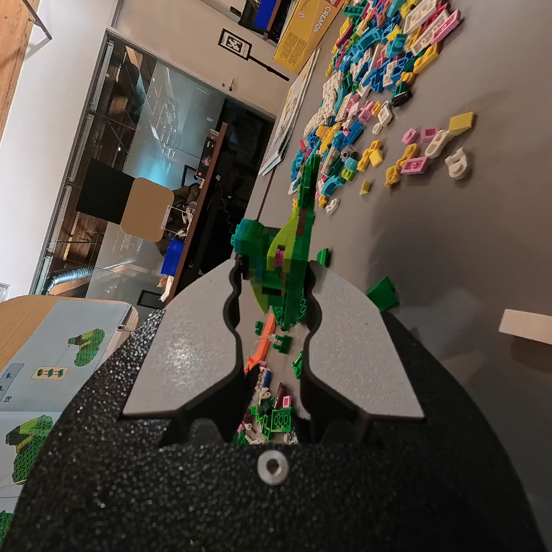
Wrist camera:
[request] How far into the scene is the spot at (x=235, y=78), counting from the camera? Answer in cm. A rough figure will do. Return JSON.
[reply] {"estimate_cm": 375}
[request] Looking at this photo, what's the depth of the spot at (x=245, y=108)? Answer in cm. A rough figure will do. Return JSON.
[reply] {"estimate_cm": 385}
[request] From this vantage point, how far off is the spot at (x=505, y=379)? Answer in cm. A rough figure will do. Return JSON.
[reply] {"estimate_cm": 9}
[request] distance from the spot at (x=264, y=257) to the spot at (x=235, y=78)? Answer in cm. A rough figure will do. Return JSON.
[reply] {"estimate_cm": 459}
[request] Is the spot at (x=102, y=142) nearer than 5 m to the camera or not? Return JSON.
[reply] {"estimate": true}
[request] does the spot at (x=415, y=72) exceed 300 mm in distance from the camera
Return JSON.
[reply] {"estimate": false}
